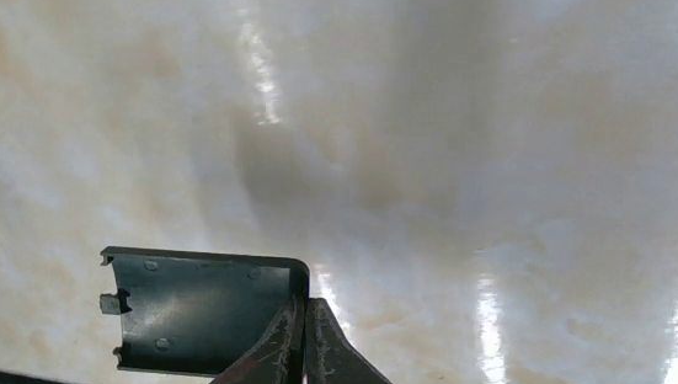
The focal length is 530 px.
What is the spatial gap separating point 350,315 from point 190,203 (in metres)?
0.069

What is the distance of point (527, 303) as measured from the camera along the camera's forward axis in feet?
0.525

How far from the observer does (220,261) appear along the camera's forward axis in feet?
0.465

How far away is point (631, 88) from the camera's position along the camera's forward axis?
122 millimetres

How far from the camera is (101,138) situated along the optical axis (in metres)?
0.181

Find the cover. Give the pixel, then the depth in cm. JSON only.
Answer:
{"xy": [193, 326], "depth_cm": 14.8}

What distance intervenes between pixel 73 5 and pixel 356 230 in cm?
10.7

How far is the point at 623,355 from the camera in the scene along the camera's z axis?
0.159 meters

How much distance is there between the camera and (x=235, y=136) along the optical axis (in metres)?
0.163

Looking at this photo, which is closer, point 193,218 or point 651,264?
point 651,264

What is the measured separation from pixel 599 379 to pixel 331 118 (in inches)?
4.61

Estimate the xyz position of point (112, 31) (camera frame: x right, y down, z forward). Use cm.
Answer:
(-6.7, -4.7, 15.8)

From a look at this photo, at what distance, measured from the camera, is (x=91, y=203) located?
0.200 m

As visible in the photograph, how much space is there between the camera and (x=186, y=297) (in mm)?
145

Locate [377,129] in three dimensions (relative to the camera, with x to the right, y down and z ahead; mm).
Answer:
(10, -17, 147)

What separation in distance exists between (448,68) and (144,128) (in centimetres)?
9.9

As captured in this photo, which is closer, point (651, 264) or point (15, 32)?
point (651, 264)

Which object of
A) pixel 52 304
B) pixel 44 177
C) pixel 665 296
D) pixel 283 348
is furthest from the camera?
pixel 52 304

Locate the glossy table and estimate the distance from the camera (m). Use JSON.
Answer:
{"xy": [561, 120], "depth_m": 0.130}
